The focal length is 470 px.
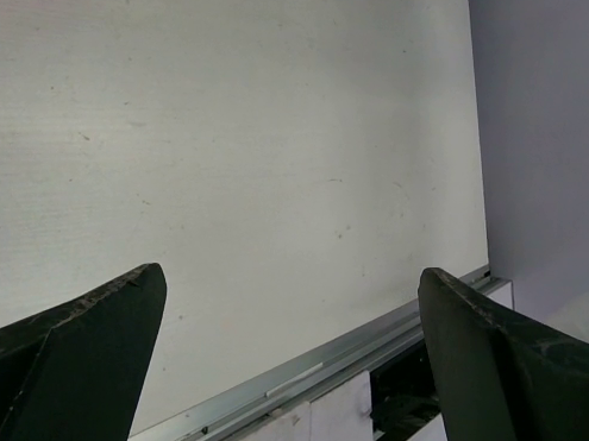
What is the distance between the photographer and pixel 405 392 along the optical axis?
539mm

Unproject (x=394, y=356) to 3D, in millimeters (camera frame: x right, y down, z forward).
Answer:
(113, 154, 525)

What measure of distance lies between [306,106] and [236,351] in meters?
0.228

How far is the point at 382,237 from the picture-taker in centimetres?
51.9

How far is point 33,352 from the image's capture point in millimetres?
82

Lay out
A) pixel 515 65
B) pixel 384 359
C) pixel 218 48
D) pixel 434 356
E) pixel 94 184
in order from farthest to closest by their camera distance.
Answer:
1. pixel 515 65
2. pixel 384 359
3. pixel 218 48
4. pixel 94 184
5. pixel 434 356

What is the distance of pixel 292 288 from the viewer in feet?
1.377

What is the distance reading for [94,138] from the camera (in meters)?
0.300

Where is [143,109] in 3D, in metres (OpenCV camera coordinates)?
(-0.104, -0.076, 0.323)

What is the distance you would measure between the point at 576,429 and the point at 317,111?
40.8cm

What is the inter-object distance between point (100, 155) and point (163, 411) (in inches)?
7.19

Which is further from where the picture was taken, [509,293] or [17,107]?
[509,293]

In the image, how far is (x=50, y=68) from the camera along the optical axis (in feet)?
0.927

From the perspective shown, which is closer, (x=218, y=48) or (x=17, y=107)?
(x=17, y=107)

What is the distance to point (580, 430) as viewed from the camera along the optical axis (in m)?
0.060

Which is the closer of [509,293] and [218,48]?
[218,48]

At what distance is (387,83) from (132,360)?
472mm

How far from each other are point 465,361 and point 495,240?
716 mm

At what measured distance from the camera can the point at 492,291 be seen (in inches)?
28.19

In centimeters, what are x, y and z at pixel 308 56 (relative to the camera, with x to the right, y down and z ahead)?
(1.4, -15.4, 43.9)

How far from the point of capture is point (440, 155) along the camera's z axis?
0.613 meters

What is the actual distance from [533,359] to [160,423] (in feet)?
1.027

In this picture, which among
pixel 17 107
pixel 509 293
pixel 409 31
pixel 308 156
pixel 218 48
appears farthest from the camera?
pixel 509 293
